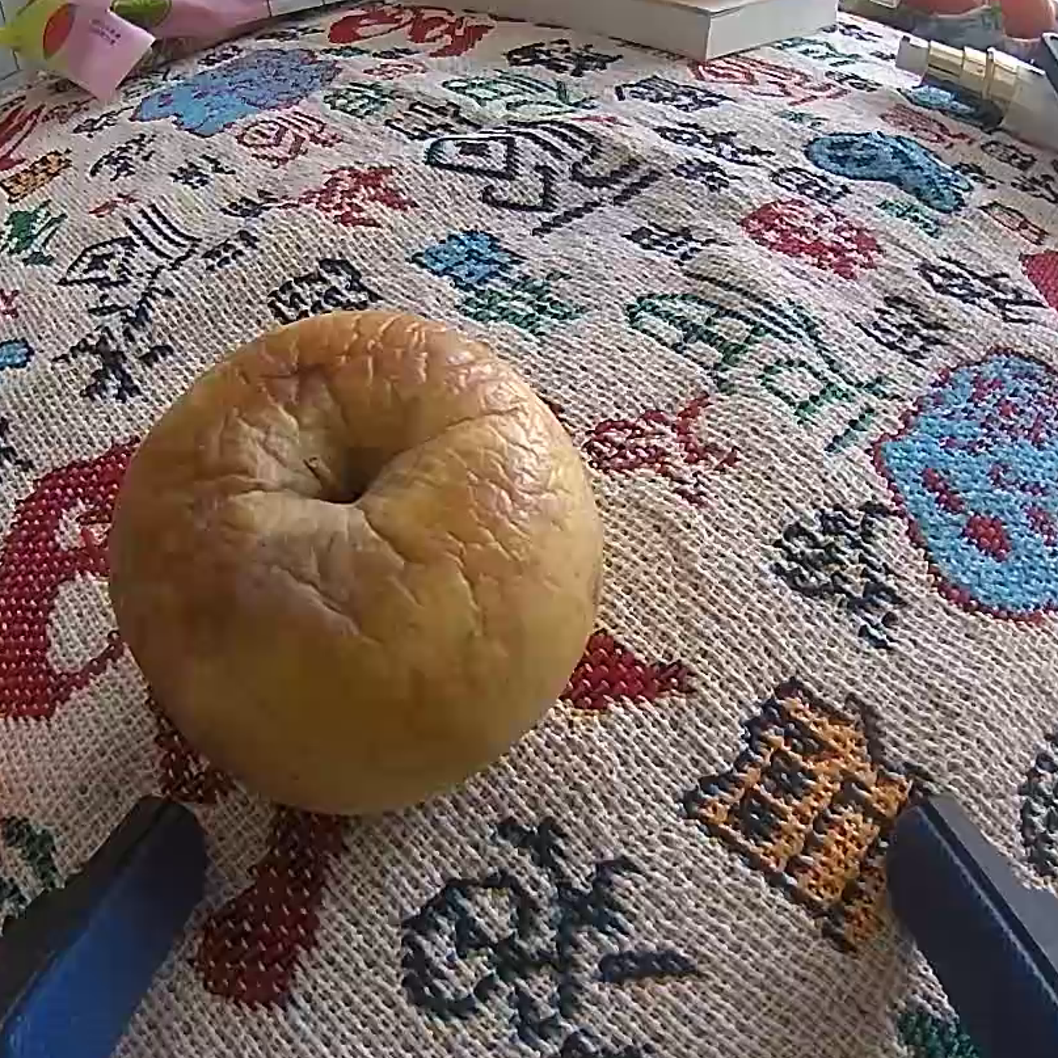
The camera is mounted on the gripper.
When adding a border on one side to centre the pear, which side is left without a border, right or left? Right.
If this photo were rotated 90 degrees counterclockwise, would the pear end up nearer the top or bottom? Bottom.
